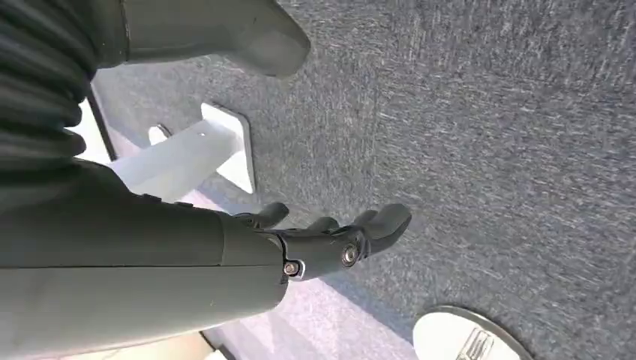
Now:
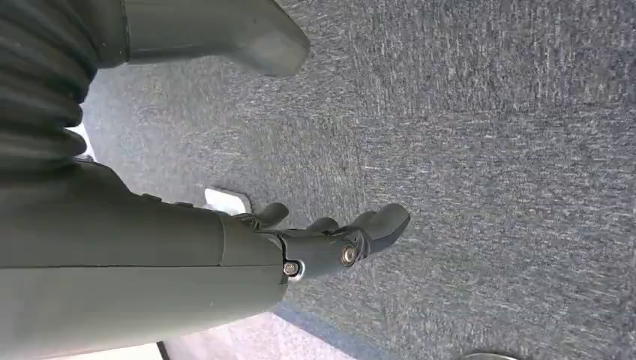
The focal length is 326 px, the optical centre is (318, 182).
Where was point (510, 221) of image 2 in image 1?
[519, 199]
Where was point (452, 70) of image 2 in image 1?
[508, 25]
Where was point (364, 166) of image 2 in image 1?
[379, 112]
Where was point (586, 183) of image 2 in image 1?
[612, 178]
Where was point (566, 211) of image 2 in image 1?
[580, 201]
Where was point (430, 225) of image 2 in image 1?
[436, 186]
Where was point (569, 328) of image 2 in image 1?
[543, 301]
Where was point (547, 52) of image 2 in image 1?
[627, 26]
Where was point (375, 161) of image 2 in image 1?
[393, 110]
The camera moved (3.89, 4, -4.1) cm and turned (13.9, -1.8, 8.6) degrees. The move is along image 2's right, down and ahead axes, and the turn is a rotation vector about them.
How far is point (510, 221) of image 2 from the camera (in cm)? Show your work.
Match in image 1: (519, 199)
Lens distortion: small
Corrected for the turn = (519, 199) rotated by (-13.9, 1.8, -8.6) degrees = (547, 248)
Shift in x = 547 - 510 = 37 px
Pixels from centre = 547 - 318 = 229 px
Depth = (focal length * move right - pixels from centre * move ahead) / shift = (326 * 3.89 - 229 * (-4.1)) / 37 = (1268.14 - (-938.9)) / 37 = 2207.04 / 37 = 59.6 cm
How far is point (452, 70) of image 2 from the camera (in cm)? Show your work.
Match in image 1: (508, 25)
Lens distortion: small
Corrected for the turn = (508, 25) rotated by (-13.9, 1.8, -8.6) degrees = (486, 87)
Shift in x = 486 - 452 = 34 px
Pixels from centre = 486 - 318 = 168 px
Depth = (focal length * move right - pixels from centre * move ahead) / shift = (326 * 3.89 - 168 * (-4.1)) / 34 = (1268.14 - (-688.8)) / 34 = 1956.94 / 34 = 57.6 cm
